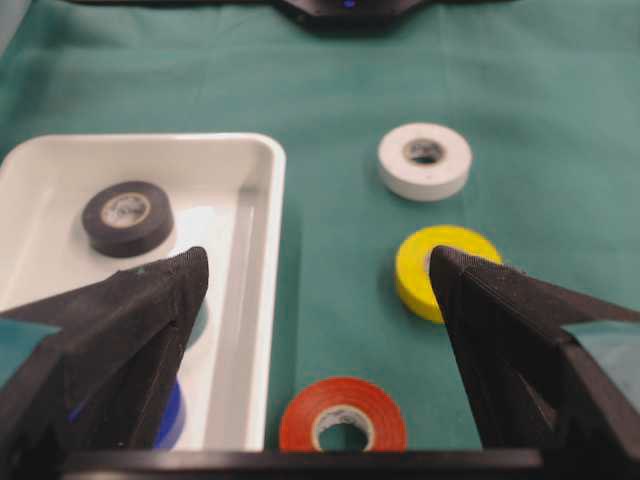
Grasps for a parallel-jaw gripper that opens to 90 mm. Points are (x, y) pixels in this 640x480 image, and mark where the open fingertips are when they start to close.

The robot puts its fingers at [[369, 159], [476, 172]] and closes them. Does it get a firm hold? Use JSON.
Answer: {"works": true}

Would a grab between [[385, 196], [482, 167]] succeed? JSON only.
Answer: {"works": true}

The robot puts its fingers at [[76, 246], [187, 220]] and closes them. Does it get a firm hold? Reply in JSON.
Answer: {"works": true}

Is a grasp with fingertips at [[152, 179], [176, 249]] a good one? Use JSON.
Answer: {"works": false, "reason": "slips"}

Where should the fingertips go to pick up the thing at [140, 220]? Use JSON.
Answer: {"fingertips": [[74, 242], [183, 206]]}

